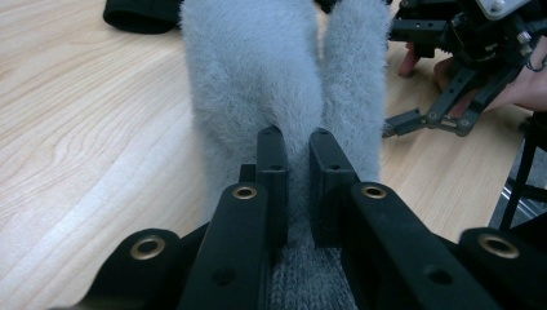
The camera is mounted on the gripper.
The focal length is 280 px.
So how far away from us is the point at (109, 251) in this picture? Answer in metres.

roughly 0.170 m

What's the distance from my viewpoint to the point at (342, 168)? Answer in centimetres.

roughly 8.6 cm

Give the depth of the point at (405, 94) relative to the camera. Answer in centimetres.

roughly 29.2 cm

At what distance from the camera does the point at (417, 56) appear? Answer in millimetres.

roughly 280 mm

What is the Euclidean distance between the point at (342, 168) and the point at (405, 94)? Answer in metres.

roughly 0.247 m

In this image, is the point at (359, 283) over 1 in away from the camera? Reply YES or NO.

YES

